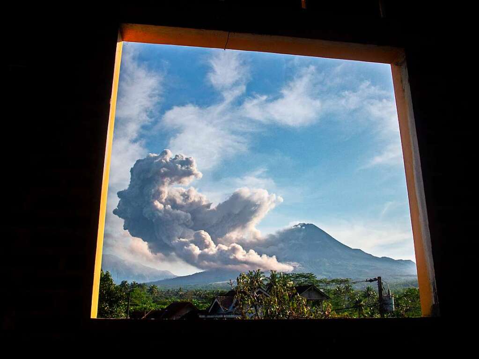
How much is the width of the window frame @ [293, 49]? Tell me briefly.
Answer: 1.35 m
